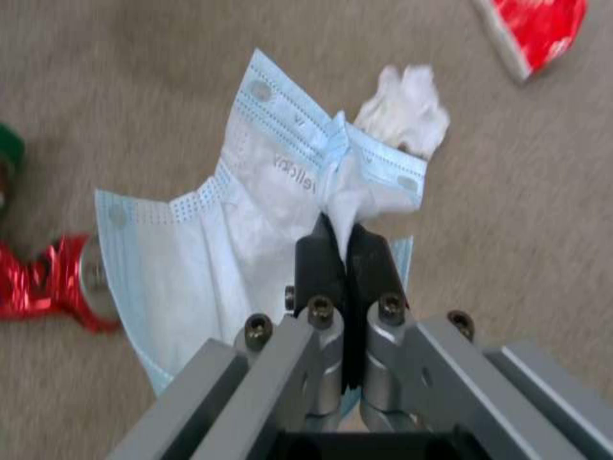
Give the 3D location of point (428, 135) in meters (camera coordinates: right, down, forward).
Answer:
(0.119, -0.070, 0.305)

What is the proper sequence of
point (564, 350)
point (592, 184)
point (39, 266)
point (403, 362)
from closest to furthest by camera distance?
point (403, 362) → point (39, 266) → point (564, 350) → point (592, 184)

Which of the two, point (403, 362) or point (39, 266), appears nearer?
point (403, 362)

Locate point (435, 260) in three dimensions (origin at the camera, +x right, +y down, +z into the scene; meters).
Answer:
(0.117, 0.021, 0.285)

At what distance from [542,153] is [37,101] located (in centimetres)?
51.7

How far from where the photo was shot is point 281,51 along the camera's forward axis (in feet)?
1.134

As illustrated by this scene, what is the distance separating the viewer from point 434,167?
1.031 feet

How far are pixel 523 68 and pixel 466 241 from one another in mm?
185

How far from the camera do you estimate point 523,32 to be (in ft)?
1.162

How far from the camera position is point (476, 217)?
0.988 feet

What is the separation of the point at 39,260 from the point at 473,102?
0.410 metres

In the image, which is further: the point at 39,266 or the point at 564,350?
the point at 564,350

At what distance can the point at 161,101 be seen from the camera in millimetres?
315

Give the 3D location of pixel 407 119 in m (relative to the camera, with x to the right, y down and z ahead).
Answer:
(0.099, -0.083, 0.306)

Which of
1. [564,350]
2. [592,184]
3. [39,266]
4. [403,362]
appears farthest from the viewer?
[592,184]

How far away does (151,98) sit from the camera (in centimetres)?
31.5

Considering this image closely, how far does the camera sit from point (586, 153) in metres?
0.334

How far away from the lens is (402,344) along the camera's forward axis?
0.087 meters

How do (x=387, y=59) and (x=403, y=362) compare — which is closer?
(x=403, y=362)

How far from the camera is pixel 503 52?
0.367m

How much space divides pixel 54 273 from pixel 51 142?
13.5 cm

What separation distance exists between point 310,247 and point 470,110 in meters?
0.300

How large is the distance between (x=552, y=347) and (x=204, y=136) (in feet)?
1.147
